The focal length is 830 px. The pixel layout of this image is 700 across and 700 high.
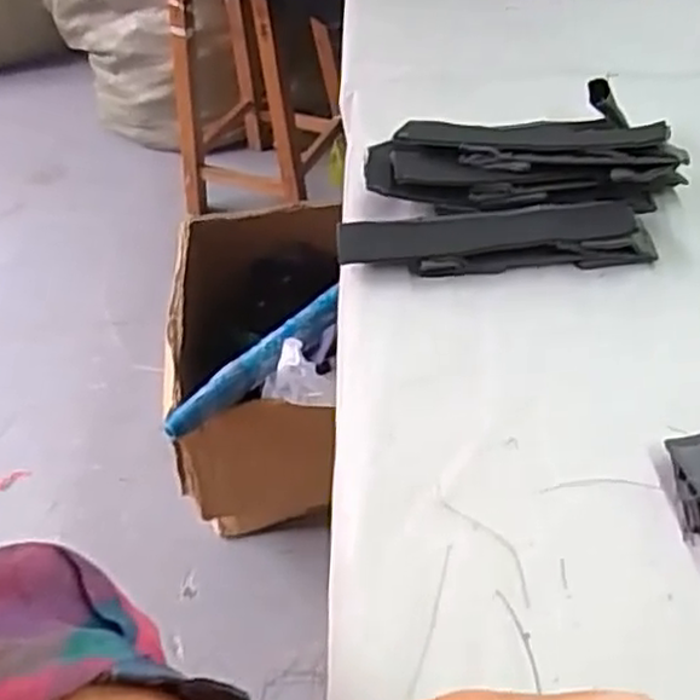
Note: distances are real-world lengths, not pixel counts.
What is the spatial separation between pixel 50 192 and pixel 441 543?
5.577 ft

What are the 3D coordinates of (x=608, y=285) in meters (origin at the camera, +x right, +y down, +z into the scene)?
(0.160, -0.039, 0.494)

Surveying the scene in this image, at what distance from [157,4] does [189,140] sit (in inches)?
12.04

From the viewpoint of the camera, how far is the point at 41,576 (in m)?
0.308

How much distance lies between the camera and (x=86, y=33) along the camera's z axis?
6.121 ft

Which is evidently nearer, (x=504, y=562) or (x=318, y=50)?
(x=504, y=562)

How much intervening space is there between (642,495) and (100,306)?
4.300ft

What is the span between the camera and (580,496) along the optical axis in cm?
39.7

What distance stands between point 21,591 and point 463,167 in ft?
1.166

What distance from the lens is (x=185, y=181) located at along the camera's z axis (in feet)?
5.544

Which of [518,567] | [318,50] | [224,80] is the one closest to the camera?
[518,567]

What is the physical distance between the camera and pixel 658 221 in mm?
531

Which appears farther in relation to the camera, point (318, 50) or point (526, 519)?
point (318, 50)

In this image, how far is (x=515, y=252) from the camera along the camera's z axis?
0.498 metres

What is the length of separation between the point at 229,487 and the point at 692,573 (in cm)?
85.1

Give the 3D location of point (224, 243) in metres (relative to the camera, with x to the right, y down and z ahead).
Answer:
(-0.203, -0.181, 1.408)

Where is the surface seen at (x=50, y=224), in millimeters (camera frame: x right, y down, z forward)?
(-603, -267, 1785)

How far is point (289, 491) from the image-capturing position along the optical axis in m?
1.144

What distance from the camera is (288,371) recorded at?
1.003m

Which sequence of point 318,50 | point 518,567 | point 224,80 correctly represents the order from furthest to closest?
point 224,80, point 318,50, point 518,567

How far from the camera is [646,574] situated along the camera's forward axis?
0.368m

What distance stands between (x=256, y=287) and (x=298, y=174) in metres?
0.316
